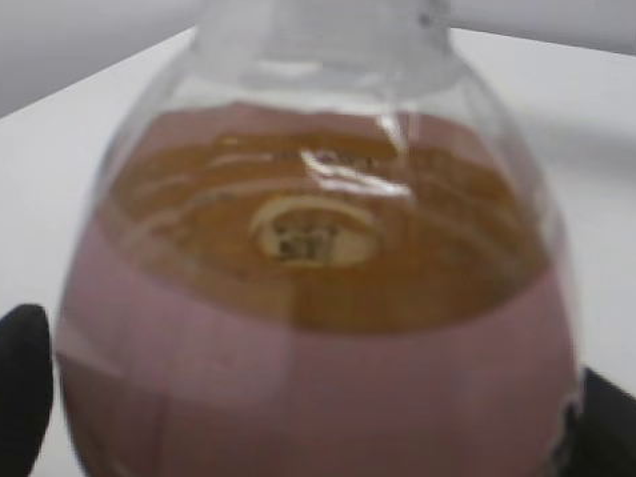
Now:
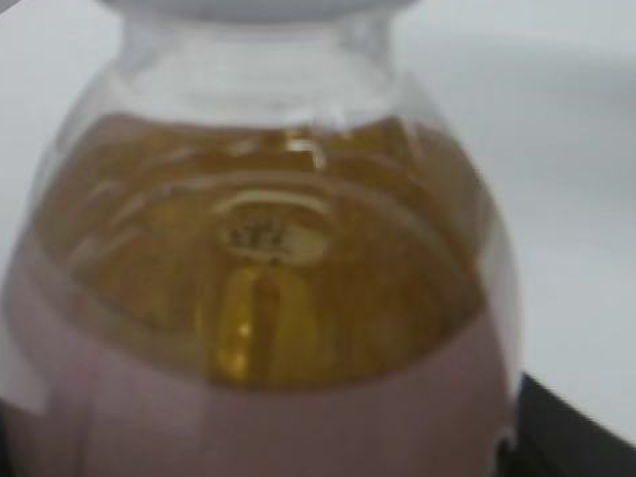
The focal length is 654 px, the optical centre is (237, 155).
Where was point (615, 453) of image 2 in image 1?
on the gripper
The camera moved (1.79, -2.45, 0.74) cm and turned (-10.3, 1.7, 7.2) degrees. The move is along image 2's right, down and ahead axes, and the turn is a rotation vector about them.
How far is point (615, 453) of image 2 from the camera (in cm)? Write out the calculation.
Same point in image 1: it moves with the camera, so can't triangulate
Depth ≈ 7.3 cm
